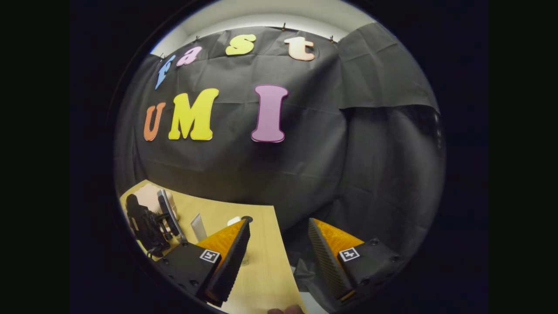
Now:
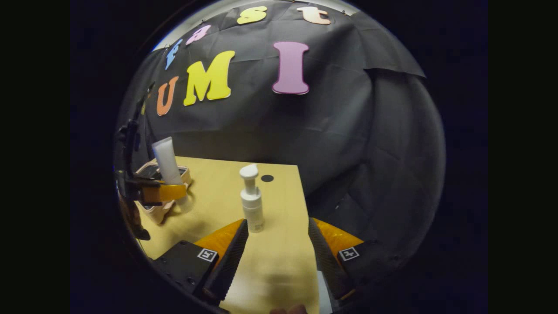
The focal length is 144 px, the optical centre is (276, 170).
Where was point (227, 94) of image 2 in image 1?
[209, 137]
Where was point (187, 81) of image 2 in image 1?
[173, 113]
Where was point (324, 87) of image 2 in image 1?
[300, 133]
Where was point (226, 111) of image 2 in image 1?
[208, 153]
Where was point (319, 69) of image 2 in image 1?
[296, 114]
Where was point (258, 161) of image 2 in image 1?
[238, 202]
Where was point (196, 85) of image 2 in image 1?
[181, 120]
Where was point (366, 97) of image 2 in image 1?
[340, 137]
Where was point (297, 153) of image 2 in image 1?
[273, 195]
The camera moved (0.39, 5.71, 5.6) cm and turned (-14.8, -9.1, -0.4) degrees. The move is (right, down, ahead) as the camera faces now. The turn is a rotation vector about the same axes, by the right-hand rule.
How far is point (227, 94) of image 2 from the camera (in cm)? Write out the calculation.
Same point in image 1: (209, 137)
Lens distortion: too large to triangulate
Estimated depth ≈ 62.4 cm
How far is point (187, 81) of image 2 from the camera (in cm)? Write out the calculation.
Same point in image 1: (173, 113)
Lens distortion: too large to triangulate
Estimated depth ≈ 56.2 cm
